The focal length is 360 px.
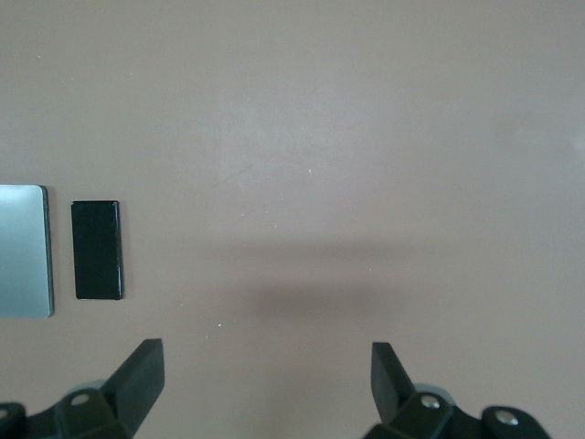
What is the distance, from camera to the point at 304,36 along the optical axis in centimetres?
52.0

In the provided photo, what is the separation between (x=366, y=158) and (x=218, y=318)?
13.56 inches

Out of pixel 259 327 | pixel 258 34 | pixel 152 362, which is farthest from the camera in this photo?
pixel 259 327

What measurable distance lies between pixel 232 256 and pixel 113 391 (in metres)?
0.45

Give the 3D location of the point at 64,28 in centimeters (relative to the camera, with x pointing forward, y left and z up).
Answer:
(52.1, 34.2, 28.5)

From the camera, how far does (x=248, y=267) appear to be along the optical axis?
0.56 meters

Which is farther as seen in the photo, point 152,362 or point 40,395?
point 40,395

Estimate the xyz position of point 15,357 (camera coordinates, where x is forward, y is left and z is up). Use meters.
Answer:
(0.576, 0.458, -0.224)

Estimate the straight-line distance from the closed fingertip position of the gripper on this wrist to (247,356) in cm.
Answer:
44.5

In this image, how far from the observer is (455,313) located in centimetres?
56.4

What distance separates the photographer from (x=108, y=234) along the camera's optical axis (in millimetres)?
547

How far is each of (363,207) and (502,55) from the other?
0.998 ft

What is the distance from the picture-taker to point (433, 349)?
0.57m

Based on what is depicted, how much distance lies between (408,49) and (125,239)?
0.52 metres

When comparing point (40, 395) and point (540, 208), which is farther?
point (40, 395)

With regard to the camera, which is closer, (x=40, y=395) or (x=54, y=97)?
(x=54, y=97)

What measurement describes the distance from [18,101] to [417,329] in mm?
713

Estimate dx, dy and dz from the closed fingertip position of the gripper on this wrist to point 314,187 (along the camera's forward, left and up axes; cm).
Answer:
(38.0, -4.2, 11.2)

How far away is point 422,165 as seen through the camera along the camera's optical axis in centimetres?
53.9

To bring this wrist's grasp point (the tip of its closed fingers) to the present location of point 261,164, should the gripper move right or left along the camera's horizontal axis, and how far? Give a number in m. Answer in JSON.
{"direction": "left", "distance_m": 0.039}

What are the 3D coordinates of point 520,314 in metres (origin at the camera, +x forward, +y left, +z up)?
(0.564, -0.363, -0.150)

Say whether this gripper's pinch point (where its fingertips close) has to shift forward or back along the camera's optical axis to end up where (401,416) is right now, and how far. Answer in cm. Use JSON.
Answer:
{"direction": "back", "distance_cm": 6.2}

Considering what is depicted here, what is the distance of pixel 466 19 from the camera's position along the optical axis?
516 millimetres

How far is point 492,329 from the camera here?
0.57 m

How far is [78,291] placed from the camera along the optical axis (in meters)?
0.56

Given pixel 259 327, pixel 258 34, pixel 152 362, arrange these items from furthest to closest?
pixel 259 327, pixel 258 34, pixel 152 362

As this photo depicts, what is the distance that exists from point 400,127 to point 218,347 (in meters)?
0.45
